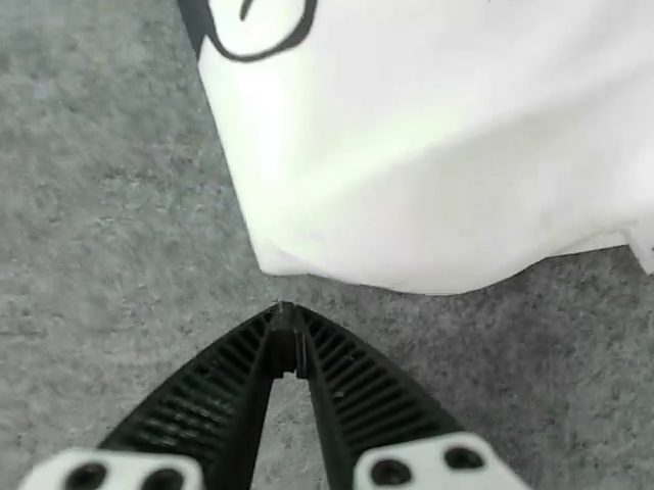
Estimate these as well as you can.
Given point (523,418) and point (324,346), the farther one from the lens is point (523,418).
Given point (240,379) and point (556,455), the farther one from the lens is point (556,455).
Relative to the camera, point (549,347) sits at a depth of 17cm.
The distance between the lens and point (628,440) is 18cm.
Point (499,365) lies at roughly 17cm from the camera.
